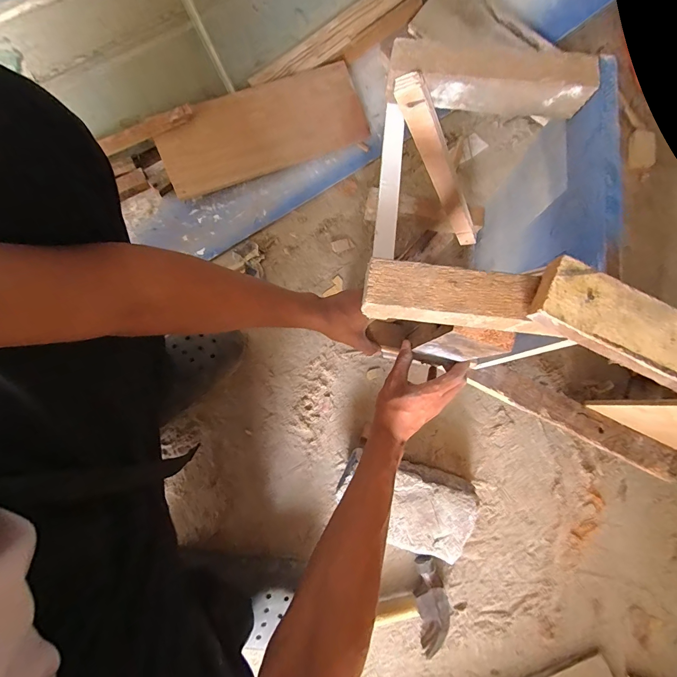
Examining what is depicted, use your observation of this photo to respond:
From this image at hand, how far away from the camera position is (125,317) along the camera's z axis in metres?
0.264

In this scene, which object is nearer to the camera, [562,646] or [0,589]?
[0,589]

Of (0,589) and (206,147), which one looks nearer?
(0,589)

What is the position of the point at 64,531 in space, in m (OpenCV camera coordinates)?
(-0.237, 0.166, 0.296)

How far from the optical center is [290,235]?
65.3 cm

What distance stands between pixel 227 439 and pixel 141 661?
1.057ft

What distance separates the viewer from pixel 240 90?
0.631 meters

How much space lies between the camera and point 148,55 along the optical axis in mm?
578

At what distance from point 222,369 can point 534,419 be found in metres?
0.544

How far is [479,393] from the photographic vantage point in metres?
0.611

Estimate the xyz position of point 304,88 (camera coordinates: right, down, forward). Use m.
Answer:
(-0.065, -0.473, 0.648)

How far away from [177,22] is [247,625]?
93.4cm

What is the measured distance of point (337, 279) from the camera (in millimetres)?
637

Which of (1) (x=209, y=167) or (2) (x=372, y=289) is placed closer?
(2) (x=372, y=289)

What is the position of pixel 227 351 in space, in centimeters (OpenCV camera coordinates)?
(-17.9, 2.1, 55.2)

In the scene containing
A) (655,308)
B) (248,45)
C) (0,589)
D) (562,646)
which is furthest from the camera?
(248,45)

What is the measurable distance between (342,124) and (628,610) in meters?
0.984

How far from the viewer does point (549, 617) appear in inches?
21.70

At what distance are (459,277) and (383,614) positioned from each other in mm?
535

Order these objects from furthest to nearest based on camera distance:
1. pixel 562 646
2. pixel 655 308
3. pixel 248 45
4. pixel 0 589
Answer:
pixel 248 45 → pixel 562 646 → pixel 655 308 → pixel 0 589

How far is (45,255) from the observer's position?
23.0cm

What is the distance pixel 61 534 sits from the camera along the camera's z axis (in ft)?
0.964

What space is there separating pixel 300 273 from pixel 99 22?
1.592ft
